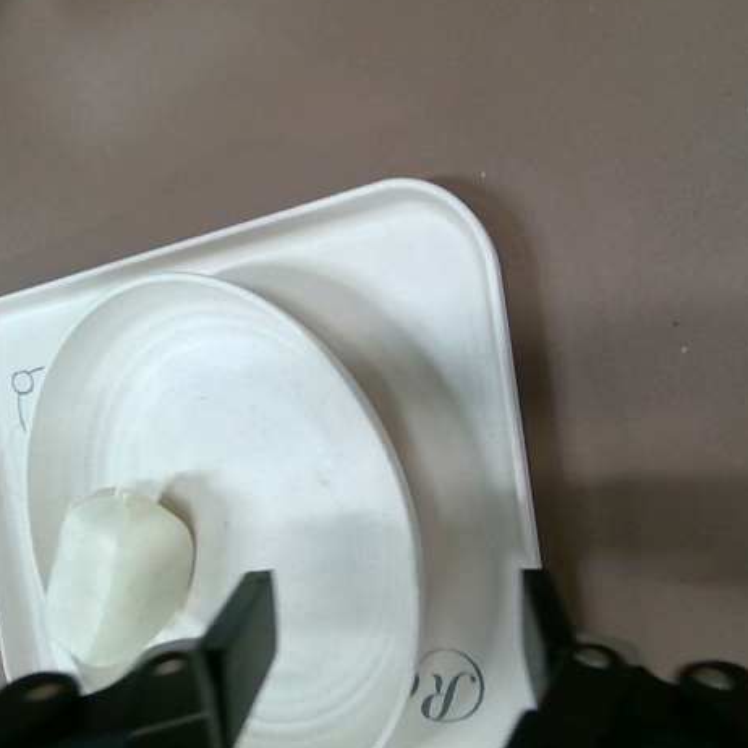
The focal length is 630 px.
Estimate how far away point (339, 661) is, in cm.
23.7
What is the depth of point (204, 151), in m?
0.248
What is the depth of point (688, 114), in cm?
16.8
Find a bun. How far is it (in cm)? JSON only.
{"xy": [120, 575], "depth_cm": 23.2}
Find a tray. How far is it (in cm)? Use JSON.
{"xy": [434, 287], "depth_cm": 20.2}
